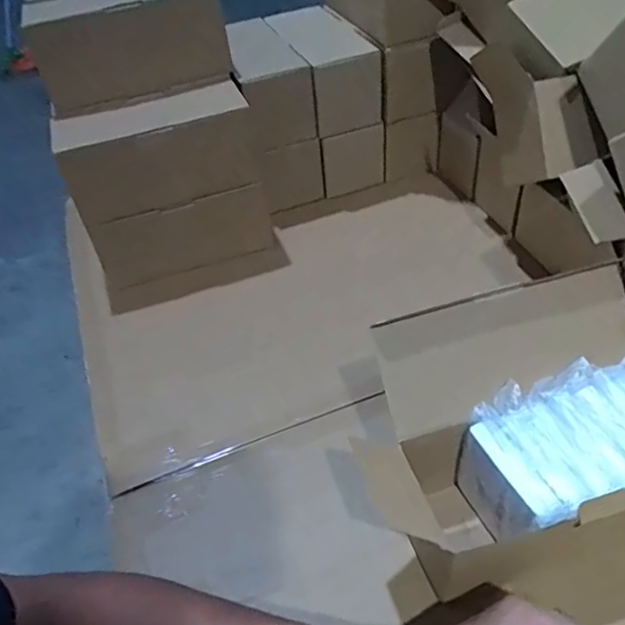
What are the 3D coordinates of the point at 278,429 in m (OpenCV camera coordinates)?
(-0.033, 0.114, 0.564)

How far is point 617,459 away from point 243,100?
502 mm

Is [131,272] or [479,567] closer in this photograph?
[479,567]

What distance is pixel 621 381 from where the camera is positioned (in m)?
0.455

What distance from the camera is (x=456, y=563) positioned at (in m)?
0.383

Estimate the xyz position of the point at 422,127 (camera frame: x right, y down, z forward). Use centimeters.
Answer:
(15.1, -25.4, 79.5)

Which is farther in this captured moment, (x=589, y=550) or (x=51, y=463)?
(x=51, y=463)

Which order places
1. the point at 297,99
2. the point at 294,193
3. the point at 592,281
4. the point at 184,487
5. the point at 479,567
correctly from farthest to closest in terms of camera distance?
the point at 294,193, the point at 297,99, the point at 184,487, the point at 592,281, the point at 479,567

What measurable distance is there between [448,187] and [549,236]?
175mm

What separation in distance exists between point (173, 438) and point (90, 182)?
29.2 centimetres

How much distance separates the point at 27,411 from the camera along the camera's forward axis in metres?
1.489

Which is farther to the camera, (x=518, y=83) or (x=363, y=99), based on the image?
(x=363, y=99)

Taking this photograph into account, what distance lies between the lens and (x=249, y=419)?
577 millimetres

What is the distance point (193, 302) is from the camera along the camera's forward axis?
0.682m

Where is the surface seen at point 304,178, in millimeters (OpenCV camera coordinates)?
(-11, -183, 792)

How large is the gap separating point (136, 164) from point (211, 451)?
12.33 inches

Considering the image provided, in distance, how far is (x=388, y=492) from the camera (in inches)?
19.99

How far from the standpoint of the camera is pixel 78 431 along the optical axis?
146.1 cm

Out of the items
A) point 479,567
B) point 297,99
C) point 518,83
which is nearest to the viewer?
point 479,567

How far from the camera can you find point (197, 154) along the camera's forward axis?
639 mm

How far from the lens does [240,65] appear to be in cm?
88.7

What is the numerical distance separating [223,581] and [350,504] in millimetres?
123

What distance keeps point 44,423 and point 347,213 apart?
3.520 feet
